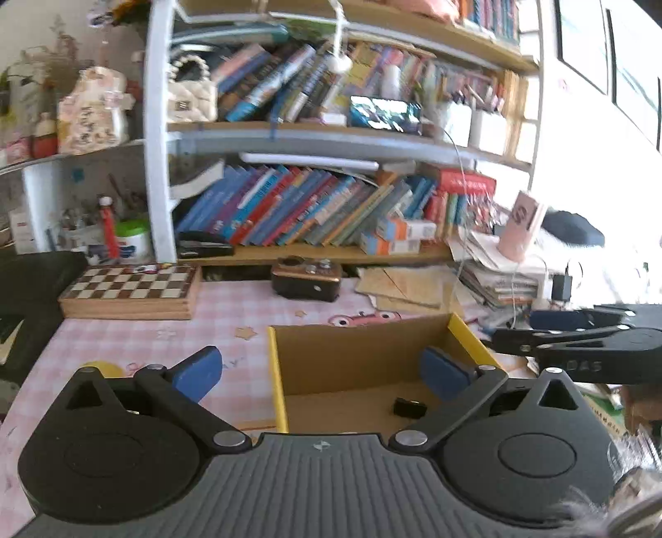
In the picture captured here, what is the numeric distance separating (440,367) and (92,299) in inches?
22.24

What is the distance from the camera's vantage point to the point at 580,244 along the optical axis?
0.931 metres

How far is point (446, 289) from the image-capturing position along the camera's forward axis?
25.69 inches

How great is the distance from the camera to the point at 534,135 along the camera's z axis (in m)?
0.631

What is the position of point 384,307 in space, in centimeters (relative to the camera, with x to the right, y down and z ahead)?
(12.5, 6.1, 58.5)

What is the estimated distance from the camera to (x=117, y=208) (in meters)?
0.683

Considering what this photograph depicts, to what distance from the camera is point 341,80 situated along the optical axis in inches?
22.65

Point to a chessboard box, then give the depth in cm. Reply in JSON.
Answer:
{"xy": [133, 289], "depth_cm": 48.6}

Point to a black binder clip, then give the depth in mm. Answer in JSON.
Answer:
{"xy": [409, 407], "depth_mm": 351}

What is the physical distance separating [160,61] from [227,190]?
0.321 meters

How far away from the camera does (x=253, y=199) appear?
0.658 metres

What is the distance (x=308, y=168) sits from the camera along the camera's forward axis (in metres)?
0.656

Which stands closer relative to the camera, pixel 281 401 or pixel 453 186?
pixel 281 401

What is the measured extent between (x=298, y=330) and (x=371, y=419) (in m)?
0.149

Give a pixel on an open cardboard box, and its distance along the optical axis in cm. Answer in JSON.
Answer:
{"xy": [356, 360], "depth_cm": 36.5}

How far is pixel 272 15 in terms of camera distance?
0.387 metres

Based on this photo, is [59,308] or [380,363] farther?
[59,308]

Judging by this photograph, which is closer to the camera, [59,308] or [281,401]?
[281,401]

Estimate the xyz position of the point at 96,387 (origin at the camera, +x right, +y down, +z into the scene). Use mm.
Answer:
(-64, 32, 68)

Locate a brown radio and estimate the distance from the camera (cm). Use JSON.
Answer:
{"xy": [307, 277], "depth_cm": 56.8}
